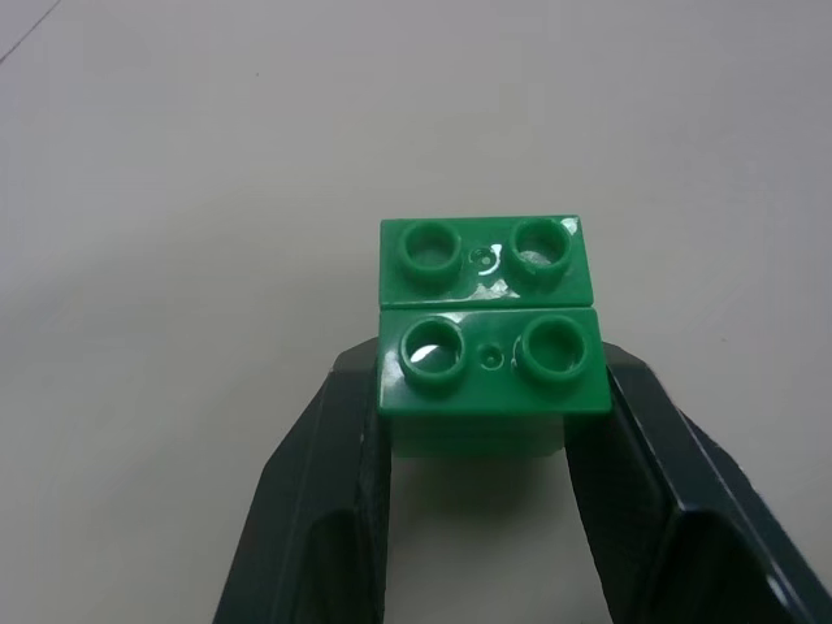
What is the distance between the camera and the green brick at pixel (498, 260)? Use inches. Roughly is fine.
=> It's roughly 3 inches from the lens.
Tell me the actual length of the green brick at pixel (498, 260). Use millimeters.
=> I'd put the green brick at pixel (498, 260) at 33 millimeters.
